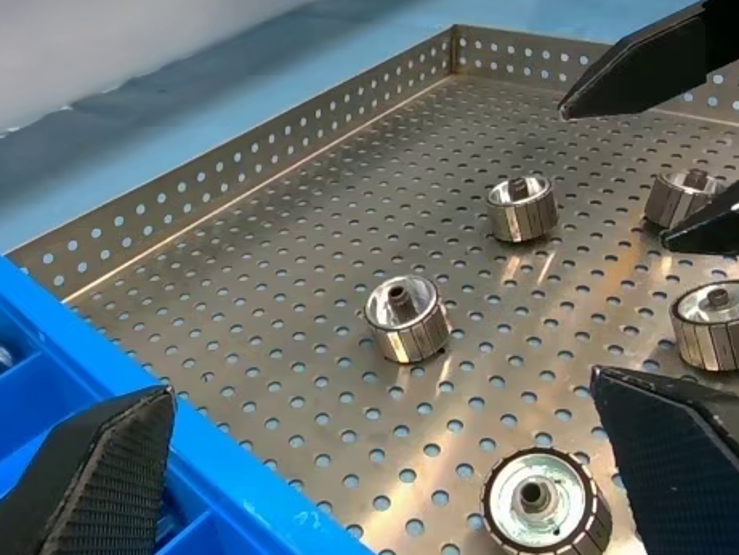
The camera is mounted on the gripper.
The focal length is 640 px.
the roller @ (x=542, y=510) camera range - 20.0 cm
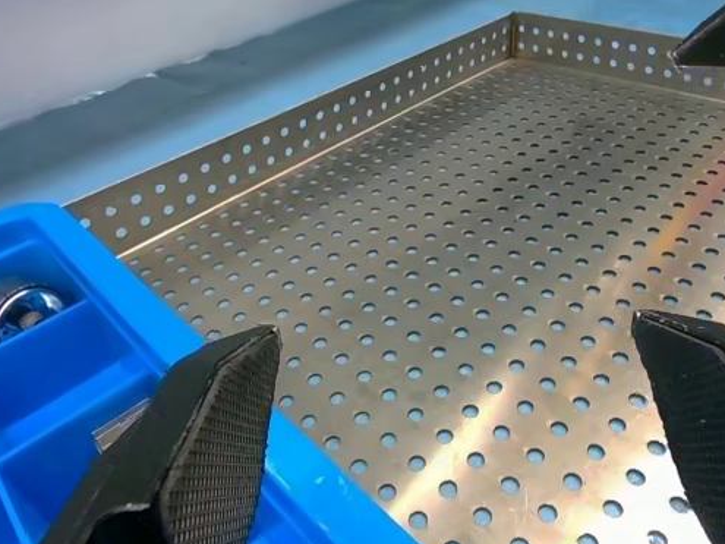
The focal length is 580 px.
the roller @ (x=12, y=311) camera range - 25.5 cm
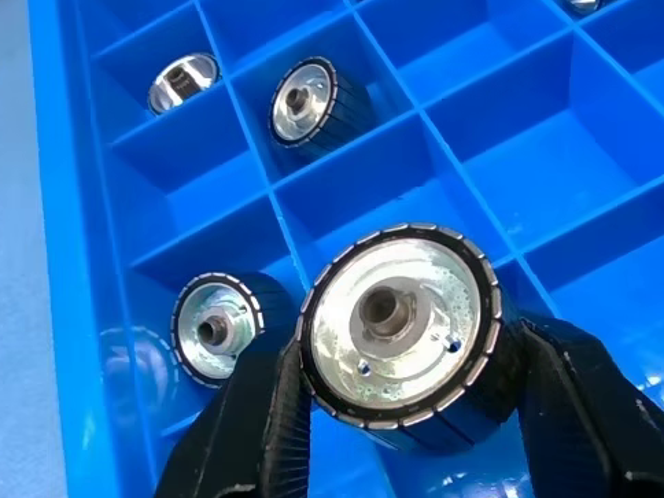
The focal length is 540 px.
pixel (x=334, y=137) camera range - 18.0 cm
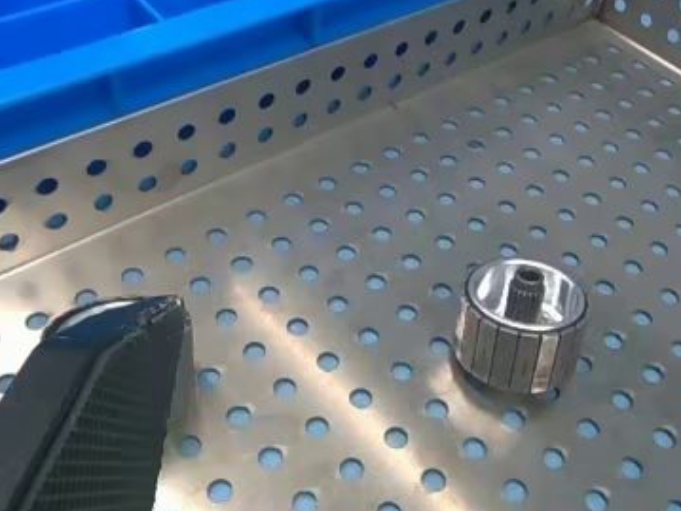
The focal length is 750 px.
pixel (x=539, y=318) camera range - 21.8 cm
